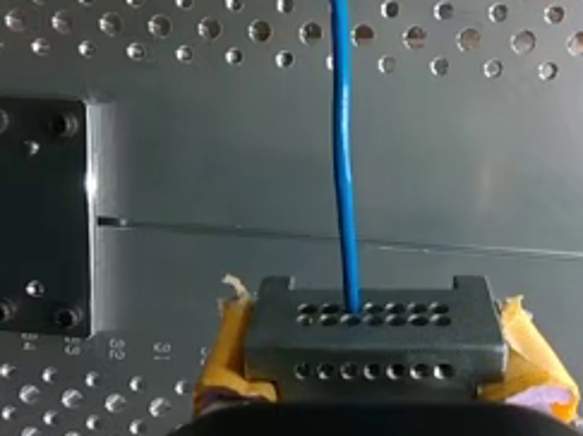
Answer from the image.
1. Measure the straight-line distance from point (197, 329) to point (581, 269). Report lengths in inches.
approx. 6.2 inches
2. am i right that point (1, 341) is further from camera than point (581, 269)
yes
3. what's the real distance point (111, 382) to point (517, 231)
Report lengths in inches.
approx. 7.3 inches
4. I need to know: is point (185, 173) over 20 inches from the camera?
no
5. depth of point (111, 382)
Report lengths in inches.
approx. 12.7 inches
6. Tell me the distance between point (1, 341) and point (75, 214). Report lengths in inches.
approx. 2.8 inches
